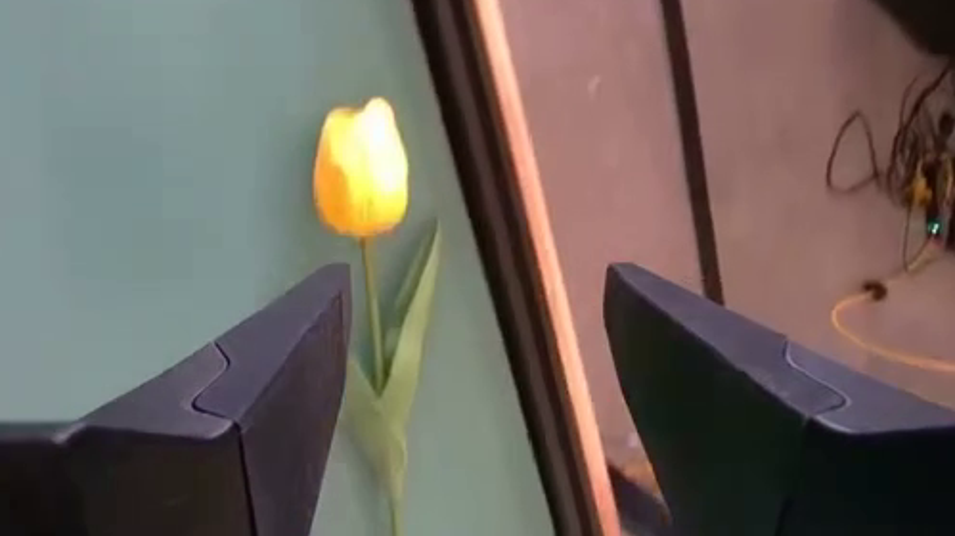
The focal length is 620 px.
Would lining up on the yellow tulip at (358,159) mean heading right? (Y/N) N.
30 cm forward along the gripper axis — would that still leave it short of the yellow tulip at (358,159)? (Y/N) N.
